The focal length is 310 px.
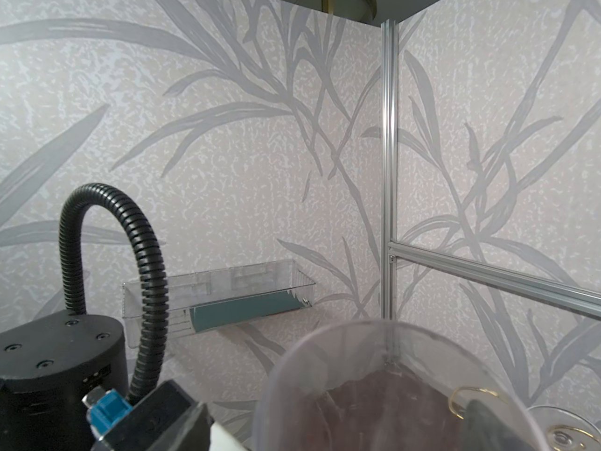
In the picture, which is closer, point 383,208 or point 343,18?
point 343,18

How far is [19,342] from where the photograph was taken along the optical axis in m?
0.19

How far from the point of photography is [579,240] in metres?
0.50

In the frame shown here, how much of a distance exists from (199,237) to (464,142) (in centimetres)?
60.8

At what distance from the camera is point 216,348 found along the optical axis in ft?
2.38

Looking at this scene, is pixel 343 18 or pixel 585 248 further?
pixel 343 18

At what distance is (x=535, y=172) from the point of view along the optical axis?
55.1cm

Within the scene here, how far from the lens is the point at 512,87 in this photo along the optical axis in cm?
57.4

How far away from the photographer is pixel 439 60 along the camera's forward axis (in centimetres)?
70.8

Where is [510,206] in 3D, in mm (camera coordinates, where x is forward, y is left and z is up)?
(596, -425, 36)

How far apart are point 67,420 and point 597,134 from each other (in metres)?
0.70

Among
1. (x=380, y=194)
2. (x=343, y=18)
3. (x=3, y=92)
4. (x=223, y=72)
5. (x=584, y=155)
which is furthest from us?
(x=380, y=194)

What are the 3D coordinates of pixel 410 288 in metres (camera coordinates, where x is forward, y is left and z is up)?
(0.860, -0.314, -0.169)

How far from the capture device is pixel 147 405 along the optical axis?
0.12m

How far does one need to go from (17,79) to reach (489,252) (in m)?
0.89

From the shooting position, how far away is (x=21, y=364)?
0.17 meters

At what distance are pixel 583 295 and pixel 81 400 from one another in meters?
0.65
